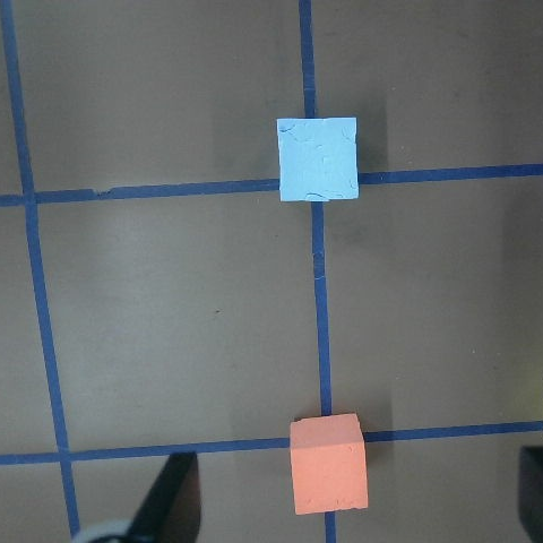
Prompt: in gripper frame, up/down to the blue block at (318, 152), in cm? Roughly is fine. Answer in JSON. Use signs: + is up.
Response: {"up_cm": 12}

Prompt: Which way should I jog the tool to line it up with the blue block at (318, 152), left or right? Answer in JSON.
Response: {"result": "left"}

Prompt: Report the distance the blue block at (318, 152) lies ahead of the fingertips along the gripper's heading. In cm, please. Roughly is fine. Answer in JSON.
Response: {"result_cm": 25}

